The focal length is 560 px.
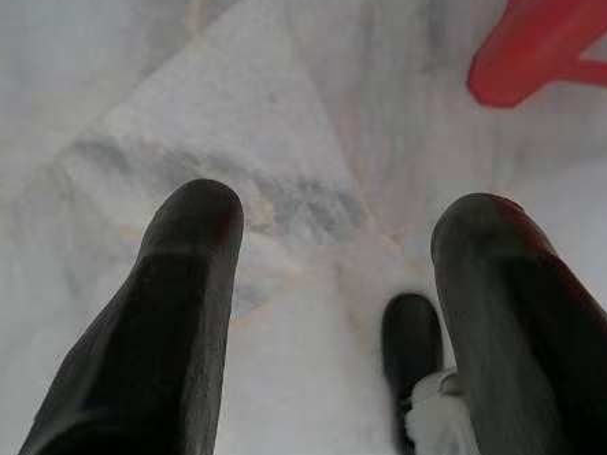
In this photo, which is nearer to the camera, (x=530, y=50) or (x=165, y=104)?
(x=530, y=50)

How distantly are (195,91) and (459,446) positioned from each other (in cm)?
55.1

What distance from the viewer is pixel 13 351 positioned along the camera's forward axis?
734 millimetres

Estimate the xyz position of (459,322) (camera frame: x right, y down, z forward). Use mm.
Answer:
(26, 16, 92)

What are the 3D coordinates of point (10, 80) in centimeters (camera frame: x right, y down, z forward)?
(-40.7, -20.4, 75.0)

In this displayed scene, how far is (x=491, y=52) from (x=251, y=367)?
0.467m

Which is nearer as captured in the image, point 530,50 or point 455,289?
point 455,289

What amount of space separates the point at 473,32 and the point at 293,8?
0.231m

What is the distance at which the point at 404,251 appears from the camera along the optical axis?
68.4cm

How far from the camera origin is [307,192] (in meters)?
0.698

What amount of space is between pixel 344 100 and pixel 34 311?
0.491 metres

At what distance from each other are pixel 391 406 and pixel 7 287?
523mm

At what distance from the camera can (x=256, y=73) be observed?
0.710m

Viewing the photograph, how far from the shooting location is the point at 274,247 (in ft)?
2.294

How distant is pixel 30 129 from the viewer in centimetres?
74.2

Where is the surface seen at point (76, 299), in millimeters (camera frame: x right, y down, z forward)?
(-299, 94, 726)

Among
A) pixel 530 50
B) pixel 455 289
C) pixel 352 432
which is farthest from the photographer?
pixel 352 432

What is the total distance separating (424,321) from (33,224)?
522 millimetres

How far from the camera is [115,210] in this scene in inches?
28.50

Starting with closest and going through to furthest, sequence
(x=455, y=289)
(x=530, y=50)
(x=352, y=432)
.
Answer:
(x=455, y=289)
(x=530, y=50)
(x=352, y=432)

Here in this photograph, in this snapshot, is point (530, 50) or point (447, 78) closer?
point (530, 50)

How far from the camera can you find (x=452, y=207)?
0.105 metres

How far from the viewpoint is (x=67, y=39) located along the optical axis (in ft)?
2.435
